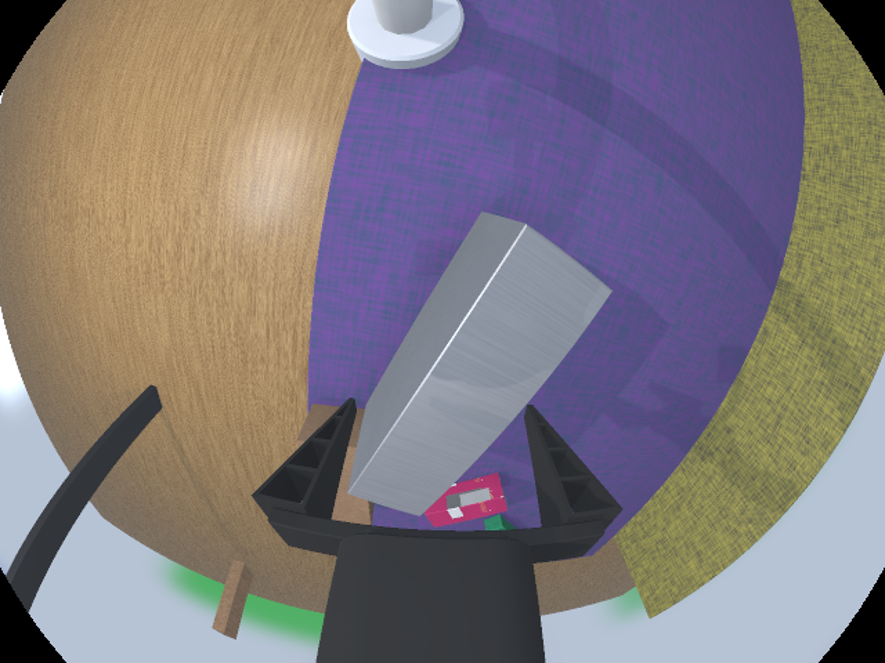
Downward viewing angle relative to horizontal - 65 degrees
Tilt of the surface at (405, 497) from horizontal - 0 degrees
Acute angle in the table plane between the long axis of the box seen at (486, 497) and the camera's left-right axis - 17 degrees
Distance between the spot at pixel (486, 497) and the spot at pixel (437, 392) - 24 cm
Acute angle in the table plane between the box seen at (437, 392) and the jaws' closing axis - 61 degrees
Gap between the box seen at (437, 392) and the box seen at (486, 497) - 11 cm
